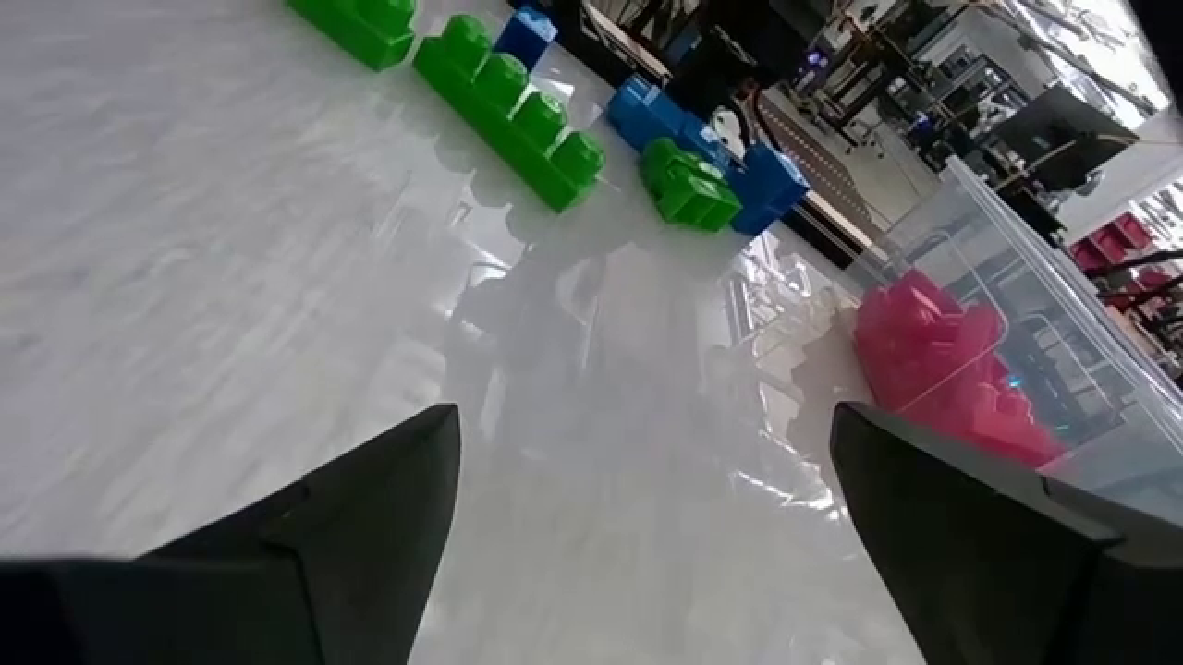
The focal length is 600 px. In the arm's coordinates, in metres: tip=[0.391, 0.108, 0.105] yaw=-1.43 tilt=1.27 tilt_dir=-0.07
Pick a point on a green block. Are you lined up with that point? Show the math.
Green block: pixel (477, 76)
Where the gripper would land if lowered vertically: (402, 636)
Error right in the picture ~ -0.044 m, ignoring height (the point only appears right of the landing spot because of the viewpoint)
Error up in the picture ~ 0.291 m
Picture right, in the arm's axes = (cos(yaw), sin(yaw)) = (cos(-1.43), sin(-1.43)) = (0.140, -0.990)
Picture up, in the arm's axes = (-sin(yaw), cos(yaw)) = (0.990, 0.140)
Move = error right * picture right + error up * picture up = -0.044 * (0.140, -0.990) + 0.291 * (0.990, 0.140) = (0.282, 0.084) m
Goal = tip + move = (0.391, 0.108) + (0.282, 0.084) = (0.673, 0.192) m
Length of the move = sqrt(0.282**2 + 0.084**2) = 0.294 m
Lined up (within 0.02 m)? 0.294 >= 0.02, so no
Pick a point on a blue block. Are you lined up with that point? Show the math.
Blue block: pixel (769, 185)
Where the gripper would land if lowered vertically: (402, 636)
Error right in the picture ~ 0.200 m
Error up in the picture ~ 0.383 m
Picture right, in the arm's axes = (cos(yaw), sin(yaw)) = (cos(-1.43), sin(-1.43)) = (0.140, -0.990)
Picture up, in the arm's axes = (-sin(yaw), cos(yaw)) = (0.990, 0.140)
Move = error right * picture right + error up * picture up = 0.200 * (0.140, -0.990) + 0.383 * (0.990, 0.140) = (0.407, -0.144) m
Goal = tip + move = (0.391, 0.108) + (0.407, -0.144) = (0.798, -0.036) m
Length of the move = sqrt(0.407**2 + (-0.144)**2) = 0.432 m
Lined up (within 0.02 m)? 0.432 >= 0.02, so no
